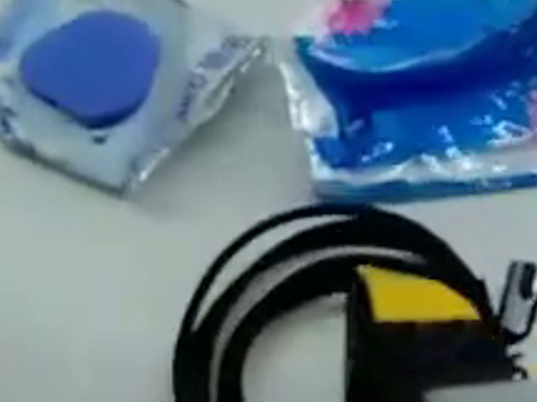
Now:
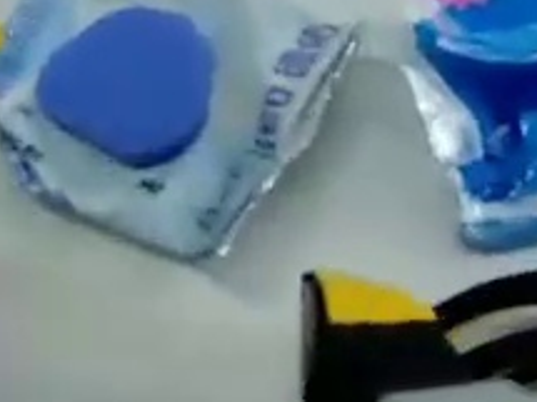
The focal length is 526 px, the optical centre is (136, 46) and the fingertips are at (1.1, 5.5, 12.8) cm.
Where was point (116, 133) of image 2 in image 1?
[77, 101]
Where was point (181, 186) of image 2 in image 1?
[120, 141]
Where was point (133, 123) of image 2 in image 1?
[91, 95]
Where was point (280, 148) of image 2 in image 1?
[192, 116]
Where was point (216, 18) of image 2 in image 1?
[166, 24]
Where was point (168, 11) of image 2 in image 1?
[130, 15]
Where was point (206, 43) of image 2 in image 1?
[155, 42]
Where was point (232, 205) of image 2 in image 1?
[152, 153]
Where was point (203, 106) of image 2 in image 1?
[146, 86]
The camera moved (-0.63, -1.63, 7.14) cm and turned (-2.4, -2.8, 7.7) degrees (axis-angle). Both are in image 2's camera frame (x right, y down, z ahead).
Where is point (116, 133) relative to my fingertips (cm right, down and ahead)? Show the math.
Match in image 1: (77, 101)
Lens distortion: small
Corrected for the turn = (77, 101) rotated by (2.4, 2.8, -7.7) degrees = (109, 84)
Shift in y = 84 - 133 = -49 px
Pixels from centre = 84 - 46 = 38 px
Depth = (focal length × move down - pixels from centre × move ahead) / shift = (526 × (-1.63) - 38 × 7.14) / (-49) = (-857.38 - 271.32) / (-49) = -1128.7 / (-49) = 23.0 cm
Right of the camera = (x - centre x) × depth / focal length = (116 - 136) × 23.0 / 526 = -0.9 cm
Down from the camera = (y - centre y) × depth / focal length = (133 - 46) × 23.0 / 526 = 3.8 cm
Offset = (right, down, depth) - fingertips = (-0.9, 3.8, 23.0) - (1.1, 5.5, 12.8) = (-2.0, -1.7, 10.2) cm
Is that point where the fingertips would close? no
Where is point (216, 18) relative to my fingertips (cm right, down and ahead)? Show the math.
Match in image 1: (166, 24)
Lens distortion: small
Corrected for the turn = (166, 24) rotated by (2.4, 2.8, -7.7) degrees = (187, -4)
Shift in x = 187 - 216 = -29 px
Pixels from centre = 187 - 136 = 51 px
Depth = (focal length × move right - pixels from centre × move ahead) / shift = (526 × (-0.63) - 51 × 7.14) / (-29) = (-331.38 - 364.14) / (-29) = -695.52 / (-29) = 24.0 cm
Right of the camera = (x - centre x) × depth / focal length = (216 - 136) × 24.0 / 526 = 3.7 cm
Down from the camera = (y - centre y) × depth / focal length = (18 - 46) × 24.0 / 526 = -1.3 cm
Offset = (right, down, depth) - fingertips = (3.7, -1.3, 24.0) - (1.1, 5.5, 12.8) = (2.6, -6.8, 11.2) cm
Is that point where the fingertips would close? no
